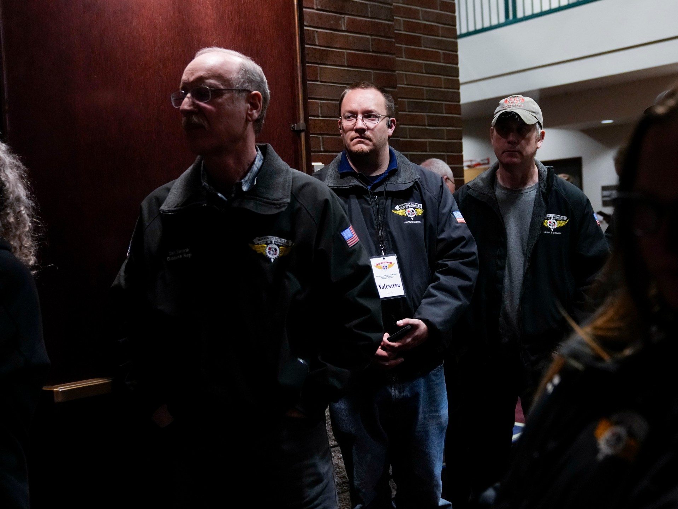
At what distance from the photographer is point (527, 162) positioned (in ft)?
10.9

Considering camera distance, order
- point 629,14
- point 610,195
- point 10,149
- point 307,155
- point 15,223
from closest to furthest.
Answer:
point 15,223, point 10,149, point 307,155, point 629,14, point 610,195

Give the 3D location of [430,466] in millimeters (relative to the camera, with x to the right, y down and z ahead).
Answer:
(406, 934, 3044)

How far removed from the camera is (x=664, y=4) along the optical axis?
9.32 meters

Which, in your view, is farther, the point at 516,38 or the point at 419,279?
the point at 516,38

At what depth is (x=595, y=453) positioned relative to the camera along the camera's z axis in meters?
0.66

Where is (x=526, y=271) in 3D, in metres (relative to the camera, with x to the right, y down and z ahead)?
(0.87, 0.08, 3.17)

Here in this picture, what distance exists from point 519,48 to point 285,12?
8.40 meters

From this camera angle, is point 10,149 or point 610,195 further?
point 610,195

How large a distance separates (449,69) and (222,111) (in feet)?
9.95

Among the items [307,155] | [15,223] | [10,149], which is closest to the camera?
[15,223]

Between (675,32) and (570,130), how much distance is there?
400 cm

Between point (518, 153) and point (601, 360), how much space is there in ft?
8.79

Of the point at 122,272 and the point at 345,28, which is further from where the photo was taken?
the point at 345,28

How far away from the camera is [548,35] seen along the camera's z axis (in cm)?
1072

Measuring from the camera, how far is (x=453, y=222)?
3.13 m

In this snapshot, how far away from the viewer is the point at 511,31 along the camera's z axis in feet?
36.6

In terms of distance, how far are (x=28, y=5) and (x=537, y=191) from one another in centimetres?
236

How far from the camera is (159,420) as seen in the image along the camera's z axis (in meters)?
2.37

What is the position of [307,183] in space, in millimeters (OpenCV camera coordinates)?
(-111, -250, 2442)

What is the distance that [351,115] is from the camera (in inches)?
125

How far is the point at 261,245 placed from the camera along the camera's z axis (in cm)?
229

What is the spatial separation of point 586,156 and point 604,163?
0.40m
